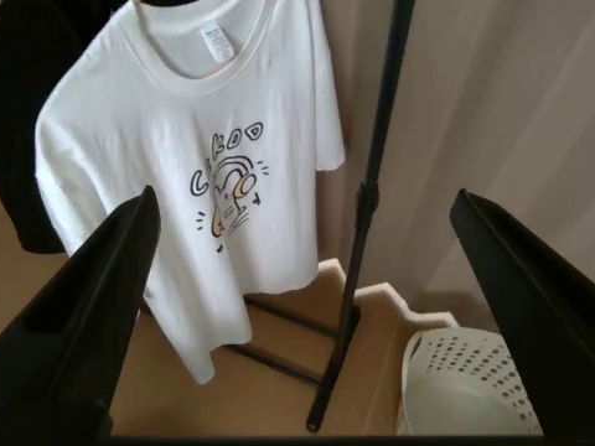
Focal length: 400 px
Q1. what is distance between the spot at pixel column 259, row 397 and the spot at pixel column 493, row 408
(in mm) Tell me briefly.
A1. Around 638 millimetres, point to point.

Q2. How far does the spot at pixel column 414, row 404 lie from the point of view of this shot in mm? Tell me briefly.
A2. Maybe 1082 millimetres.

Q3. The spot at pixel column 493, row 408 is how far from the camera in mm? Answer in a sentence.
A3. The depth is 1051 millimetres.

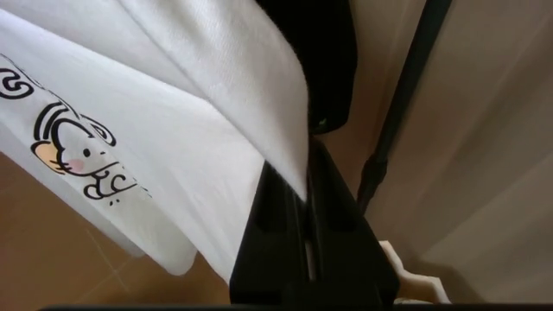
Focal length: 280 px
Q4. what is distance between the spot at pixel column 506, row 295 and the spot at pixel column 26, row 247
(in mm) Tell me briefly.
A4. Around 1701 millimetres, point to point.

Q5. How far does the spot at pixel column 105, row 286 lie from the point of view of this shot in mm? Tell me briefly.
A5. Maybe 1037 millimetres.

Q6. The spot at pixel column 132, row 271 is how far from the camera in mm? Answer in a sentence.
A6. The depth is 1079 millimetres.

